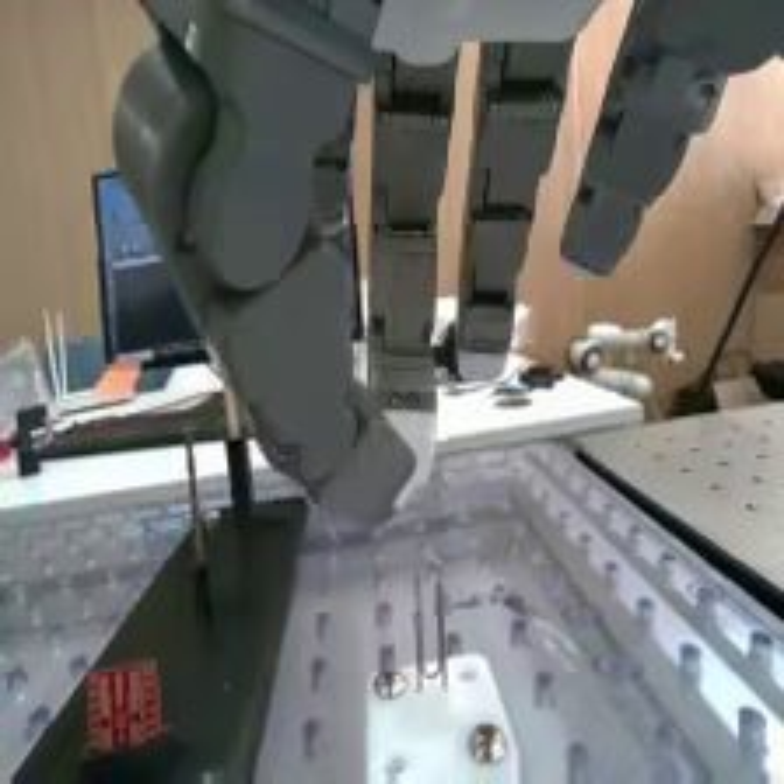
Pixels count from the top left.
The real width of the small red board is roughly 1.9 cm.
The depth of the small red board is 13.4 cm.
